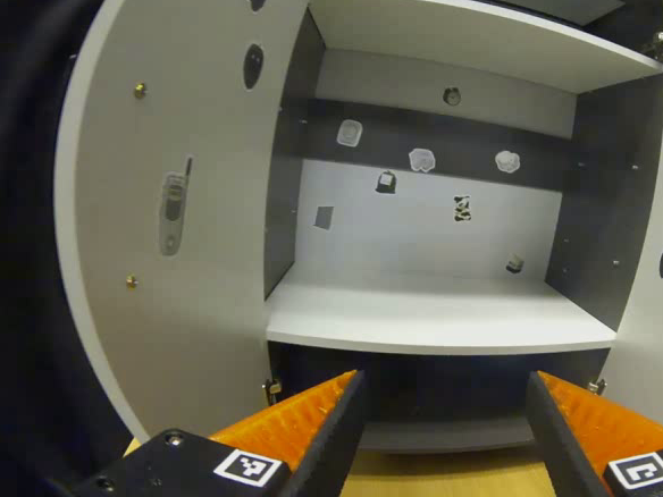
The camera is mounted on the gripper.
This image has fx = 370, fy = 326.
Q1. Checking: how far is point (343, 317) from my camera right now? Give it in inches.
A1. Roughly 16.9 inches

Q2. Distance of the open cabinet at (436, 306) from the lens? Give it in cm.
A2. Roughly 46.9 centimetres

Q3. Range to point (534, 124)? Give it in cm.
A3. Roughly 53.4 centimetres

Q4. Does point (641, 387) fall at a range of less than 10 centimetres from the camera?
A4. No

